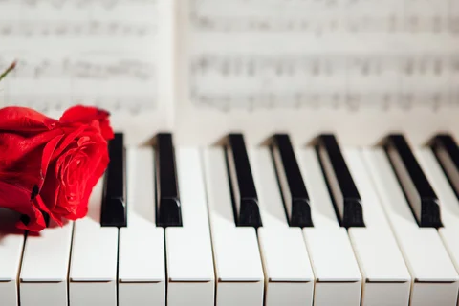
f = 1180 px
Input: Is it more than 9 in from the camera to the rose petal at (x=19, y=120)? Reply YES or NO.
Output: YES
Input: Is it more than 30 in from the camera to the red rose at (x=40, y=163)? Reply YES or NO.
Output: NO
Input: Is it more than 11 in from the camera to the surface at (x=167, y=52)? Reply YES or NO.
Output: YES
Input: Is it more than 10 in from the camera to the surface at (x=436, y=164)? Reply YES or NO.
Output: YES
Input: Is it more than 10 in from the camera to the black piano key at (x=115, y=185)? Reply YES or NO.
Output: YES
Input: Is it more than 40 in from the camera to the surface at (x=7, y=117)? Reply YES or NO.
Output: NO
